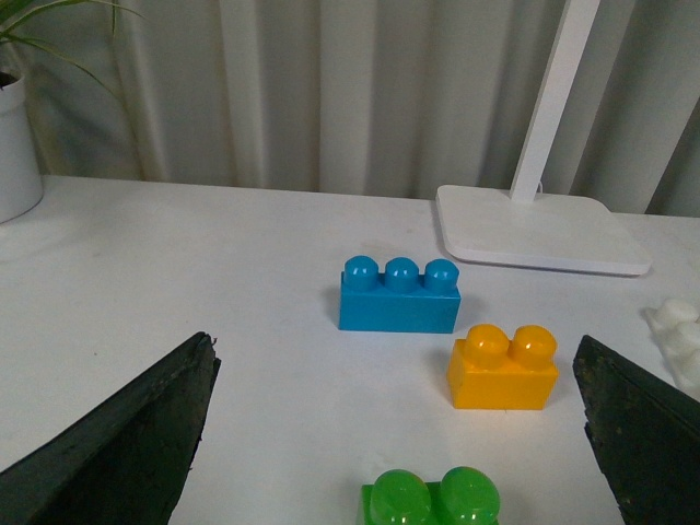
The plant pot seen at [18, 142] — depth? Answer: Roughly 46.7 centimetres.
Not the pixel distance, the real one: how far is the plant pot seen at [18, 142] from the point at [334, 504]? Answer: Roughly 49.4 centimetres.
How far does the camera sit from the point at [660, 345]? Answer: Roughly 37.1 centimetres.
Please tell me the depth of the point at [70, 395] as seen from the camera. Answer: Roughly 29.8 centimetres.
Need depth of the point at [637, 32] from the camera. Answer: Roughly 52.8 centimetres.
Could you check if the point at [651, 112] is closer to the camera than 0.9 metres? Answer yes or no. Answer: Yes.
